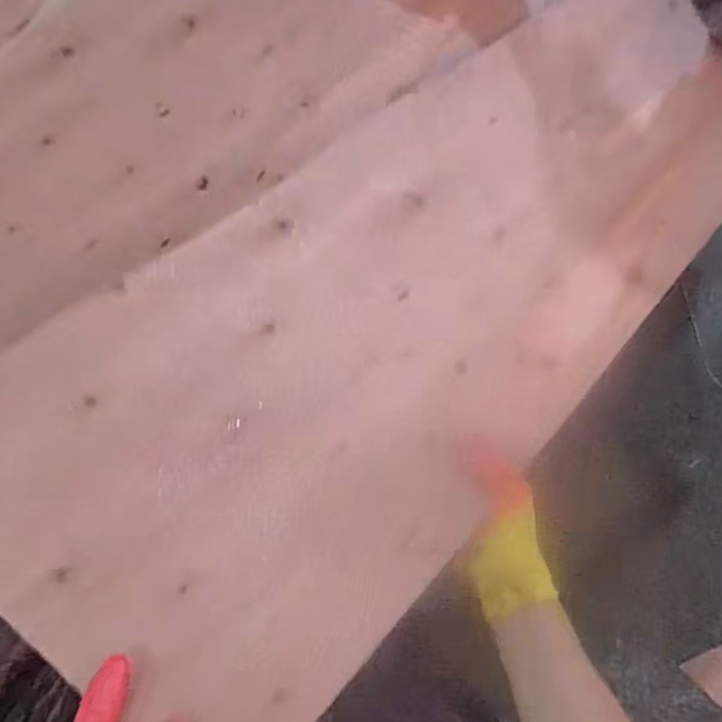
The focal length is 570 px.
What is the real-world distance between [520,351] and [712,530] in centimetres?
104.0

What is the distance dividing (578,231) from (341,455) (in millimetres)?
427

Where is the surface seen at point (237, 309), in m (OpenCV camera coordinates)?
(-0.115, -0.044, 0.605)

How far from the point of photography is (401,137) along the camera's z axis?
0.736 m

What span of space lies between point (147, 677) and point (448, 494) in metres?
0.273

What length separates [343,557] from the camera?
0.462 metres

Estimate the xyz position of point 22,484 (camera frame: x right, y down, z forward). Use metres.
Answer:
(-0.264, 0.105, 0.494)

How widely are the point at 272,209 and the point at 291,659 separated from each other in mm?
466

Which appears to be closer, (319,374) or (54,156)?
(319,374)

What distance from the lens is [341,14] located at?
0.879 meters

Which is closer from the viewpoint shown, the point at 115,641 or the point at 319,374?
the point at 115,641

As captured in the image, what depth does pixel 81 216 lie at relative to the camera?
832 mm

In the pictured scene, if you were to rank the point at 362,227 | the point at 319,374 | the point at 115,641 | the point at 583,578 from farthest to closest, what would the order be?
the point at 583,578
the point at 362,227
the point at 319,374
the point at 115,641

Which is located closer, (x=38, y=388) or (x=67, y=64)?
(x=38, y=388)

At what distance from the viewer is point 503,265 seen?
0.684 meters

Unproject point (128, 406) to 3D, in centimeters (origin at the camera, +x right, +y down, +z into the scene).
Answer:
(-20.2, 4.7, 55.1)

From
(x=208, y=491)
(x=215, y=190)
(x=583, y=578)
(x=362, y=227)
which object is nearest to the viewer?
(x=208, y=491)

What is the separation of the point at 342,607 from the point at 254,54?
75.5 centimetres

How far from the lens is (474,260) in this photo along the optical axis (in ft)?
2.239

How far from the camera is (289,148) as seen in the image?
860 millimetres

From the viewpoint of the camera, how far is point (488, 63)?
0.818m

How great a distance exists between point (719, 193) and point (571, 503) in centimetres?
81.3

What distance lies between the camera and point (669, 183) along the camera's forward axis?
30.70 inches
